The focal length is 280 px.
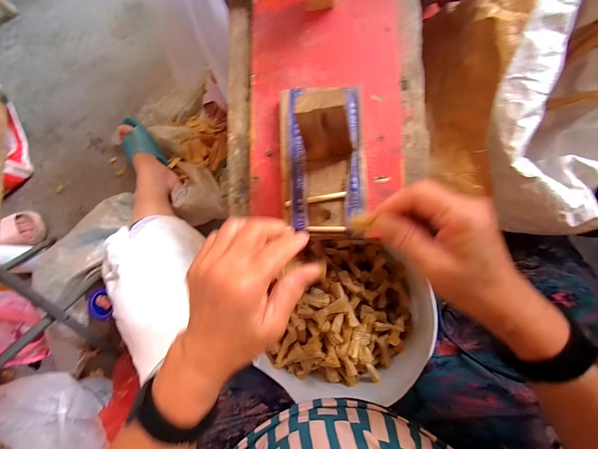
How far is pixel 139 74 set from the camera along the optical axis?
864mm

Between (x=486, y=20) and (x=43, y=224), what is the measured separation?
1.139 meters

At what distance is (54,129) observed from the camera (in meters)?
0.870

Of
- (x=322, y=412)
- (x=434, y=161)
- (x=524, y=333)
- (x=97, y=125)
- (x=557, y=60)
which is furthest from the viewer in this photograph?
(x=97, y=125)

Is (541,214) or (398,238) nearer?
(398,238)

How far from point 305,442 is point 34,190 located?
3.414 ft

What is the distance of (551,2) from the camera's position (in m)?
0.273

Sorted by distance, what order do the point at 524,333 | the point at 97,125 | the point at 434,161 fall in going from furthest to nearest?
the point at 97,125
the point at 434,161
the point at 524,333

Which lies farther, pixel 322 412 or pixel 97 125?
pixel 97 125

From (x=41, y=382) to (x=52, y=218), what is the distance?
49.4cm

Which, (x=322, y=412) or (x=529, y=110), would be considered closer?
(x=529, y=110)

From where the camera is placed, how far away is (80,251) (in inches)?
25.33

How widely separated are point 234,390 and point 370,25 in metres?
0.489

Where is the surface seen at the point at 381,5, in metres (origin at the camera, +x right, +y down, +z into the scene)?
(0.095, -0.251, 0.323)

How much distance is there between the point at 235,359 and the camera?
21.6 centimetres

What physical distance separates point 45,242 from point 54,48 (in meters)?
0.607

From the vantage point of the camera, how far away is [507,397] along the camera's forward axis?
0.333 metres

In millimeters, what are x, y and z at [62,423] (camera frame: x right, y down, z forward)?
(-445, 375, 531)

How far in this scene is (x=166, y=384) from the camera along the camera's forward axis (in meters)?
0.226

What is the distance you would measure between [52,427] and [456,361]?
0.721 meters

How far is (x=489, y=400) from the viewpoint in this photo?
1.122 ft

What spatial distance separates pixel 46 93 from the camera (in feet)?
2.911

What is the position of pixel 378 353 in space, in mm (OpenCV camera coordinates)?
(134, 217, 477)
